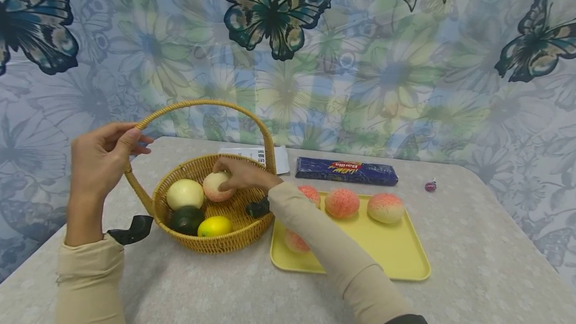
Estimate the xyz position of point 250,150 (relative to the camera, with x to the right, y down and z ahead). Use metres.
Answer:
(-0.110, -0.038, 0.703)

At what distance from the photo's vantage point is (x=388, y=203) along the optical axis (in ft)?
1.648

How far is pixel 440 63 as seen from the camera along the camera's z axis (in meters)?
0.544

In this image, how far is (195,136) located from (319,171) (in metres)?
0.420

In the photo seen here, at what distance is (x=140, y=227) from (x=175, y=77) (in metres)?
0.448

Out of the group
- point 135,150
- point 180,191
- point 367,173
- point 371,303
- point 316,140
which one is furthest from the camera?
point 316,140

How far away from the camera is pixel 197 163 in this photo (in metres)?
0.563

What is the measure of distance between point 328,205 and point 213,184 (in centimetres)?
25.1

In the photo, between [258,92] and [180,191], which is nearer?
[180,191]

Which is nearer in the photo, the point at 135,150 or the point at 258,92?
the point at 135,150

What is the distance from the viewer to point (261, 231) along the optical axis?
47.5 centimetres

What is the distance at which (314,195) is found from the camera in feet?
1.687

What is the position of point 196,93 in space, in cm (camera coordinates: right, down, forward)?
(-24.4, -20.4, 64.1)

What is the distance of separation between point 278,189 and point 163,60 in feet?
1.628

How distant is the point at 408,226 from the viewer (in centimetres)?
52.0

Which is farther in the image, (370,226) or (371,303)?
(370,226)

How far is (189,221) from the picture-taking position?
418 mm

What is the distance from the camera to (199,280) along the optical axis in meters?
0.417

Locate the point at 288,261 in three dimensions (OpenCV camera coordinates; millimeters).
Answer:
(1, 208, 446)

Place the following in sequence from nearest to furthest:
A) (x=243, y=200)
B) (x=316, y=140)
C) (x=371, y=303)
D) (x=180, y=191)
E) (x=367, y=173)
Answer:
(x=371, y=303) < (x=180, y=191) < (x=243, y=200) < (x=367, y=173) < (x=316, y=140)

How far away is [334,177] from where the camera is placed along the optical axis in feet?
2.092

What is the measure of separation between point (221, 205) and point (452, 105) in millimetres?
637

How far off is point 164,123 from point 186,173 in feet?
1.000
